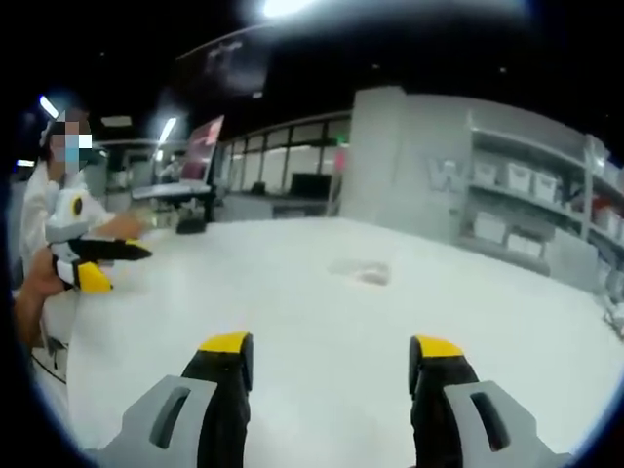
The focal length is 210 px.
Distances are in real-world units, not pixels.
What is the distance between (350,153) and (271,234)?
3.364 m

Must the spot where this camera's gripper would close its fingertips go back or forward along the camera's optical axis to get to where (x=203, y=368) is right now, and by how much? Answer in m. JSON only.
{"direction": "back", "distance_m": 0.060}

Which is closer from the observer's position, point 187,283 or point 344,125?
point 187,283

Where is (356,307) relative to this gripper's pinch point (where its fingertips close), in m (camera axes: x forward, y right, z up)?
(0.162, 0.033, -0.040)

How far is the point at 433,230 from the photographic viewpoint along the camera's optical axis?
2.920 m

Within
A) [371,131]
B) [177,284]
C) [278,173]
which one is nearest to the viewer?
[177,284]

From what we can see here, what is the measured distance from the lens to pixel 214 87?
1.597ft

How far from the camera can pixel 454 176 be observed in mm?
2668

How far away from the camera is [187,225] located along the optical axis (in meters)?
0.521

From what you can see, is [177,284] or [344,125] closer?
[177,284]

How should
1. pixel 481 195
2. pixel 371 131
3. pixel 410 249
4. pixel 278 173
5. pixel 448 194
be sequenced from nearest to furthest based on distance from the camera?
pixel 410 249, pixel 481 195, pixel 448 194, pixel 371 131, pixel 278 173

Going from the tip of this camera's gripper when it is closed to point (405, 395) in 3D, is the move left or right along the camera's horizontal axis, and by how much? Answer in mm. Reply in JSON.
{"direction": "right", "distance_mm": 59}

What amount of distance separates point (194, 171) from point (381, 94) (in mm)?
3765

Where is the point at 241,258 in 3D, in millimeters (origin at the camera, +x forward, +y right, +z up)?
(408, -178, -34)

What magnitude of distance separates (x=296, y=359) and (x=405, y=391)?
108 millimetres

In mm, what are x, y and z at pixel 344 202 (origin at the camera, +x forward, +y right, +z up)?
(3717, 344, 738)

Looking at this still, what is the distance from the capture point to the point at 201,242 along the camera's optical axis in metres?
0.468

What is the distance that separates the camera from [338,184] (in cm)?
372.0

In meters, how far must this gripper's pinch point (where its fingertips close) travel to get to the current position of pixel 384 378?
0.091

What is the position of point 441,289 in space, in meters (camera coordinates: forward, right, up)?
(0.380, 0.243, -0.098)

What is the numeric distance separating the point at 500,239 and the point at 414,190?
1.587 meters

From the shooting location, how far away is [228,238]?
1.773 ft

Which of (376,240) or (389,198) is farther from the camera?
(389,198)

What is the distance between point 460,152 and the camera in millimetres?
2528

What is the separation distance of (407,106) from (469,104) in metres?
1.149

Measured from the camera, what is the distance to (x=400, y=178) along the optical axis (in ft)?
10.448

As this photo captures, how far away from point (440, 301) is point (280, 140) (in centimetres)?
492.1
